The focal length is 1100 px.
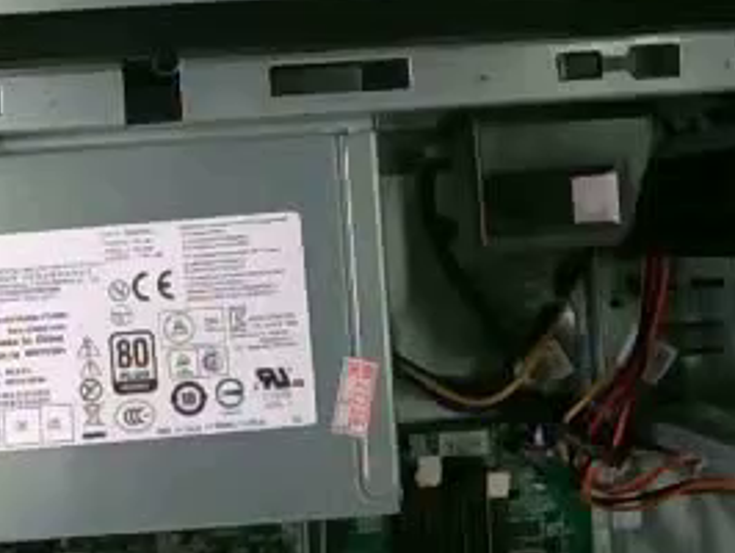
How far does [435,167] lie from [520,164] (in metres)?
0.147

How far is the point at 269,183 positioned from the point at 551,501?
20.2 centimetres

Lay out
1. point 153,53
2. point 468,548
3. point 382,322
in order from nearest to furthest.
point 153,53 < point 382,322 < point 468,548

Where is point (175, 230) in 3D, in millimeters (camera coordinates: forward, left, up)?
(213, 38, 9)

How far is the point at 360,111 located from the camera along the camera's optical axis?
0.212 metres

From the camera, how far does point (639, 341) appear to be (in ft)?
1.108

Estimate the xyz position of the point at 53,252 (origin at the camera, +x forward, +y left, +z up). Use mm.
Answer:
(208, 61, 4)

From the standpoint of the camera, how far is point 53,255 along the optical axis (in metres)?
0.208

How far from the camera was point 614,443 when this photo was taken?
13.37 inches

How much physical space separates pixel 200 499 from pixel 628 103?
0.115 metres

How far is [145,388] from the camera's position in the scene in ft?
0.697

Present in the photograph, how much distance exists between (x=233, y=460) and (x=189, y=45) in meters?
0.081

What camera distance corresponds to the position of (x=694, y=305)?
388 mm

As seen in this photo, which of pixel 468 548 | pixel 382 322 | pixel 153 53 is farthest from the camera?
pixel 468 548

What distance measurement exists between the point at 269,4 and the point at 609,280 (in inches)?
8.21

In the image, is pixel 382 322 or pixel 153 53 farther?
pixel 382 322

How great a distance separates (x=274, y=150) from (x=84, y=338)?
0.173 feet

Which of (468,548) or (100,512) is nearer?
(100,512)

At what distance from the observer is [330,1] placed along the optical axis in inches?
8.17

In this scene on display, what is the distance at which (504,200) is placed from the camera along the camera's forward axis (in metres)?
0.229

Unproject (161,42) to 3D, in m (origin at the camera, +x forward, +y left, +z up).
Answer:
(0.201, 0.039, 0.044)

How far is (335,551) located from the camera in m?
0.363
